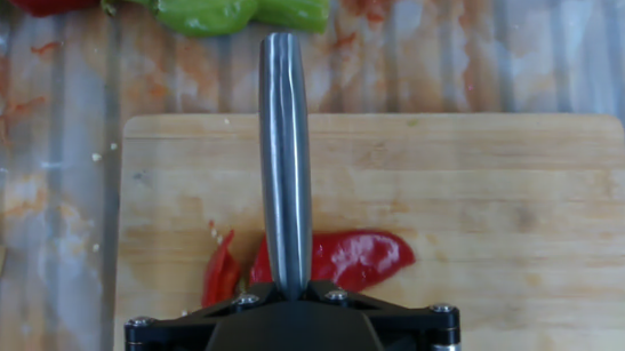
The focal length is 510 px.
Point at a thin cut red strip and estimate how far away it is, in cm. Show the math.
Position in the image: (219, 274)
Endpoints: (207, 267), (241, 271)
Size in the image = √((241 - 207)² + (271 - 267)²) = 34 px
Actual size ≈ 2.2 cm
Distance = focal length · actual size / size in the image = 510 · 2.2 / 34 = 33.0 cm
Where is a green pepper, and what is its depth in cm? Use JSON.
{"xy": [235, 2], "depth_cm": 35.2}
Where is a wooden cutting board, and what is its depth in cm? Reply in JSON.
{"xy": [498, 202], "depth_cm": 34.3}
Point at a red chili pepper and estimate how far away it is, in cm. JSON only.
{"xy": [355, 257], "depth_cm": 32.5}
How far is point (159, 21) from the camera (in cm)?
36.3
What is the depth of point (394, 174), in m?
0.346
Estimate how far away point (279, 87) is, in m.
0.157
